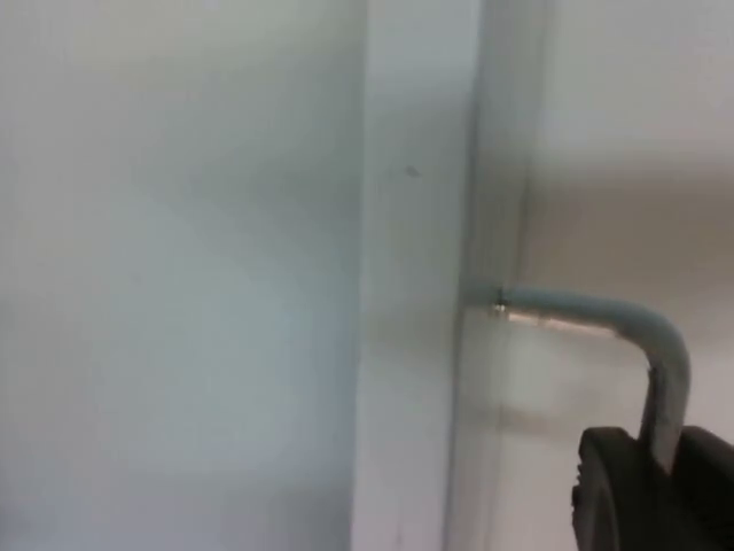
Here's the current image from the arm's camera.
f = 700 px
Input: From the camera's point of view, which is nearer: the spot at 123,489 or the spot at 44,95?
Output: the spot at 44,95
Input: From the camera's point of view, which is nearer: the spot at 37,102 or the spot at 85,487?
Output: the spot at 37,102
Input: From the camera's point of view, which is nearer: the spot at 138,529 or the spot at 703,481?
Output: the spot at 703,481
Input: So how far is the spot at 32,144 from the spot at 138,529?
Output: 114 mm
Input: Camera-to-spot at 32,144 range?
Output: 185 mm
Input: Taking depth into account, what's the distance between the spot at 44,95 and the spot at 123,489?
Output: 112 mm
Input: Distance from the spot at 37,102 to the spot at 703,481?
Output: 172 mm
